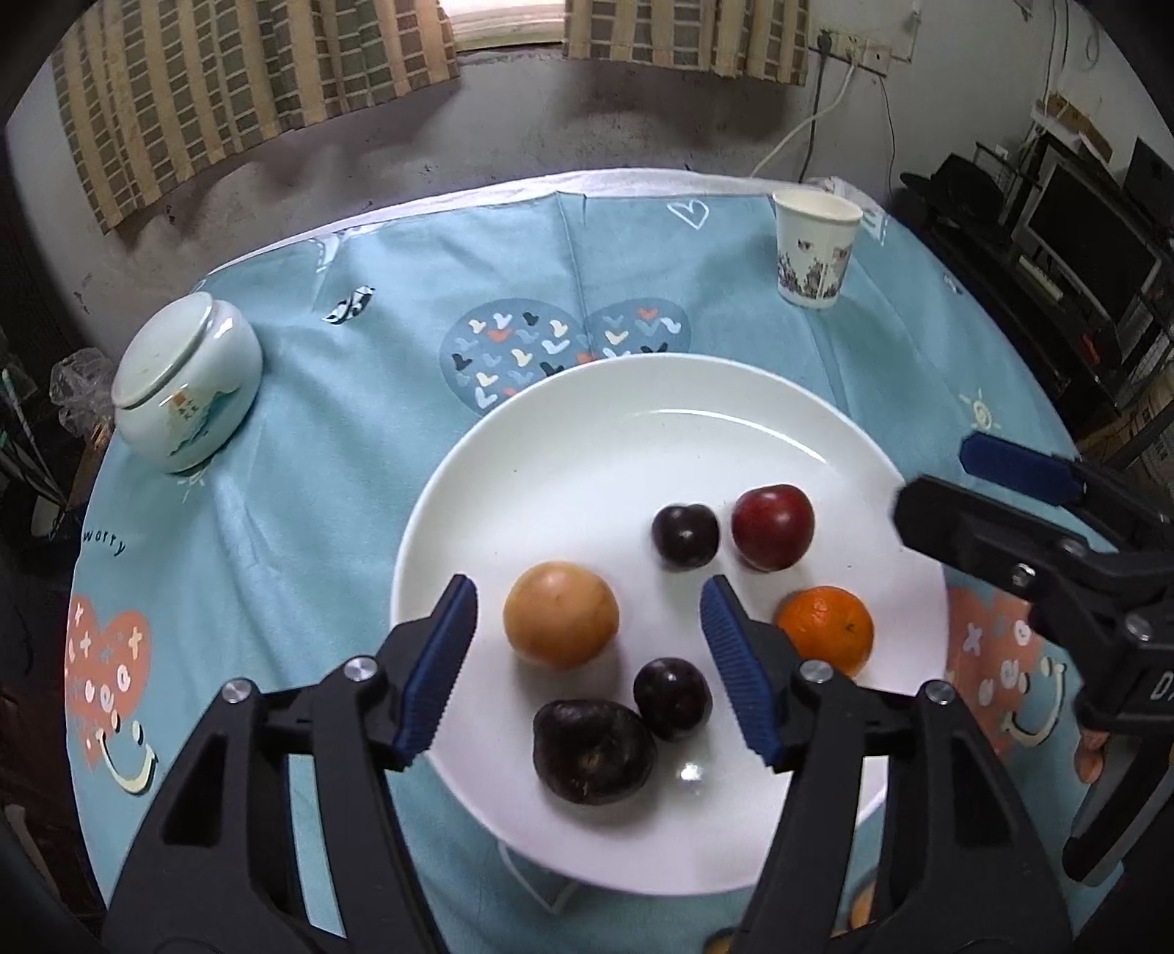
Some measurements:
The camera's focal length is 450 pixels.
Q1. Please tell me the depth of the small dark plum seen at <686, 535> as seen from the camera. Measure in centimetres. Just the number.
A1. 18.8

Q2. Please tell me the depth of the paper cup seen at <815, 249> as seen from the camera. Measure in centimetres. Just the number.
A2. 26.9

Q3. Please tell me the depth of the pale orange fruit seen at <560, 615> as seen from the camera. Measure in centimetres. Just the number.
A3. 16.1

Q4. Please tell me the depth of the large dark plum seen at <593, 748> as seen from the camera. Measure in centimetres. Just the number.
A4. 14.0

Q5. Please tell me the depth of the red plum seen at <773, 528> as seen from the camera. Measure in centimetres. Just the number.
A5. 17.5

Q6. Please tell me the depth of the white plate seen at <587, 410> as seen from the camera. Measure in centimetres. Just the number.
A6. 23.2

